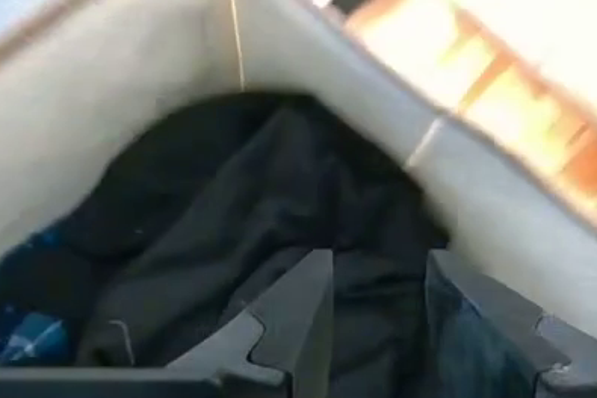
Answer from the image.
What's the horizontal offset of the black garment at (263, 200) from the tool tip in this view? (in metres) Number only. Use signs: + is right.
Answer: -0.049
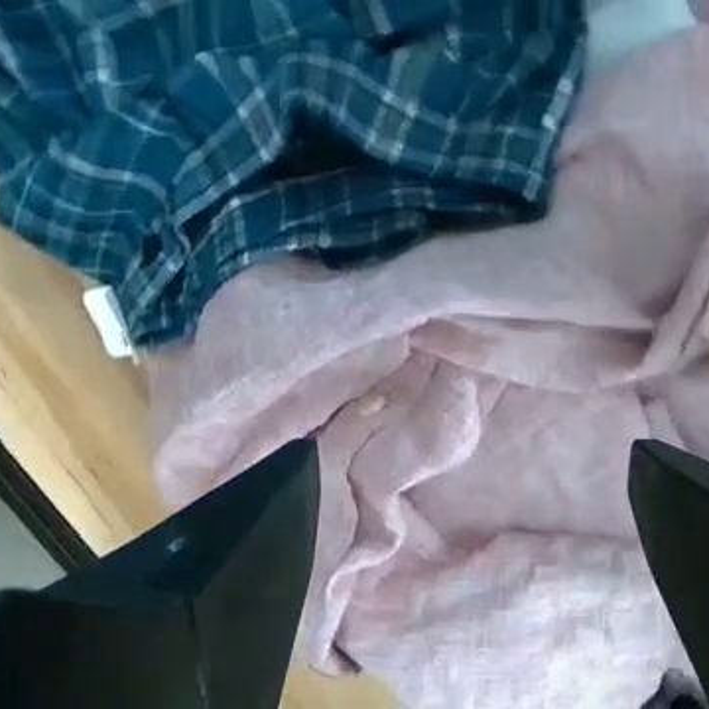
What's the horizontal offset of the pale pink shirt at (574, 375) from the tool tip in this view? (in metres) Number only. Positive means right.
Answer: 0.044
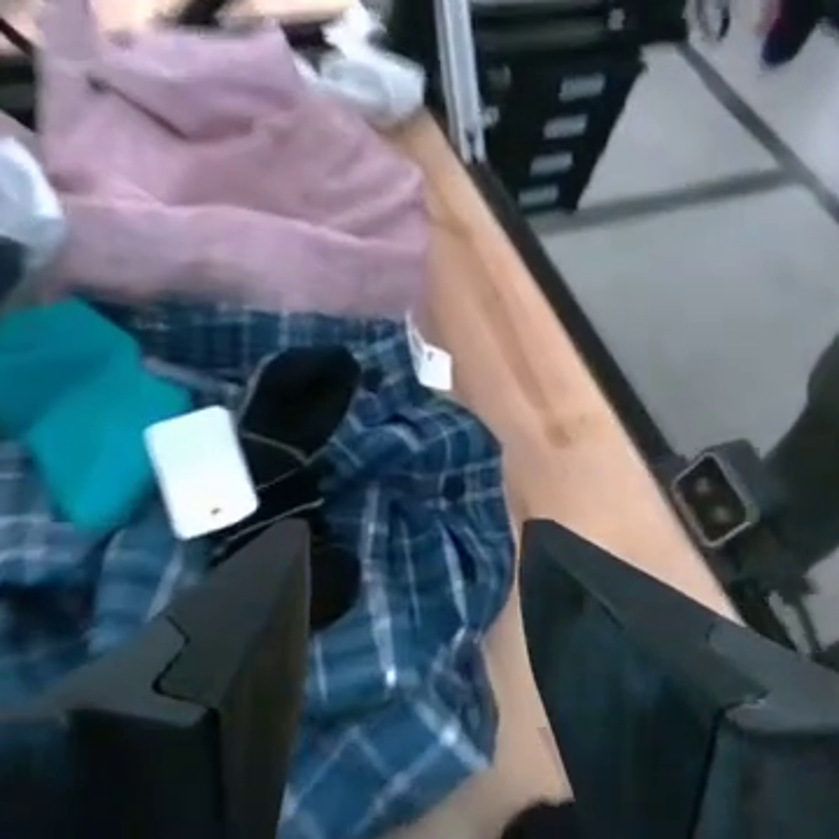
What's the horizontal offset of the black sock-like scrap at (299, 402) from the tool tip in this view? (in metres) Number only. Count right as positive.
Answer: -0.037
